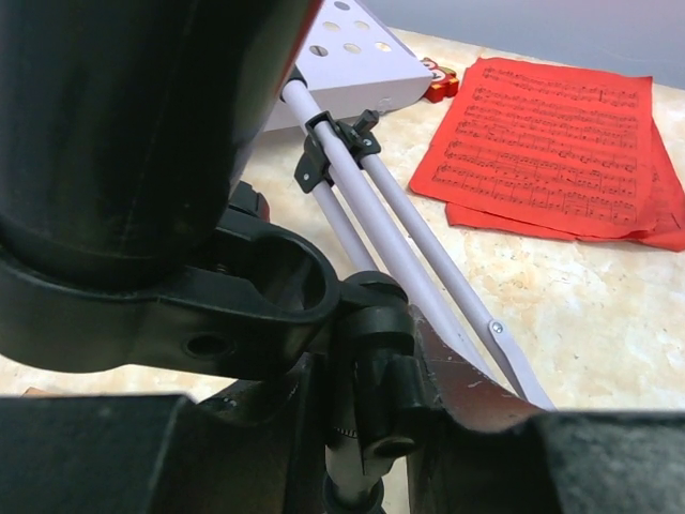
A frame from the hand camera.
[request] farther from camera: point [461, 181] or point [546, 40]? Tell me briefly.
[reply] Ranking point [461, 181] and point [546, 40] by depth, the farther comes out as point [546, 40].
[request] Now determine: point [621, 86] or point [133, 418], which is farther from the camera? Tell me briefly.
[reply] As for point [621, 86] and point [133, 418], the farther away is point [621, 86].
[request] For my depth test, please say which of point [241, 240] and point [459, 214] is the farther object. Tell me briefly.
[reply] Out of point [241, 240] and point [459, 214], the one further from the camera is point [459, 214].
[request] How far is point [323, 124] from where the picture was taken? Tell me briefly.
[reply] Point [323, 124] appears at a camera distance of 11.6 inches.
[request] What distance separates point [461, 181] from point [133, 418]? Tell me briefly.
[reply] Straight-line distance, point [461, 181] to point [133, 418]: 16.5 inches.
